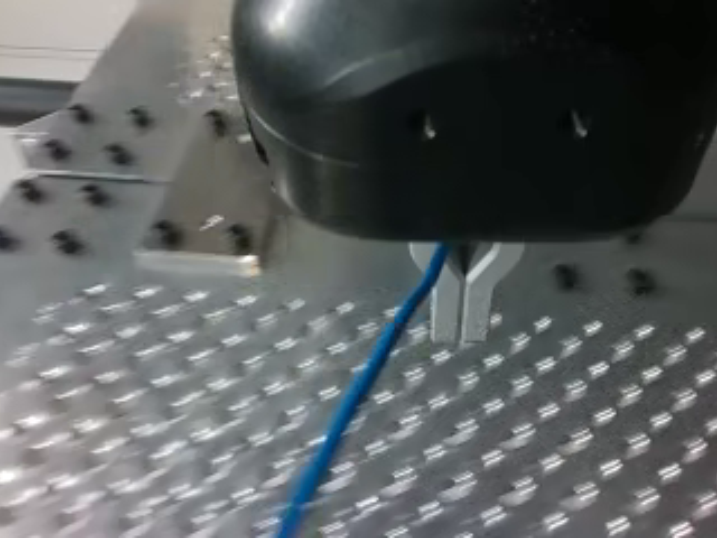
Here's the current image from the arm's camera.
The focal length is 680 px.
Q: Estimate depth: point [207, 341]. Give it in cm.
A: ~26.3 cm
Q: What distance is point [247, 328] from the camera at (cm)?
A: ~26.8 cm
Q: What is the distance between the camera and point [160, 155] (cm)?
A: ~34.2 cm
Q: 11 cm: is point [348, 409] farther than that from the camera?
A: yes
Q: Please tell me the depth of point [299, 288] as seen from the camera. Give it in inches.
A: ~11.1 in
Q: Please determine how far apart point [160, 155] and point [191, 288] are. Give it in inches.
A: ~3.6 in
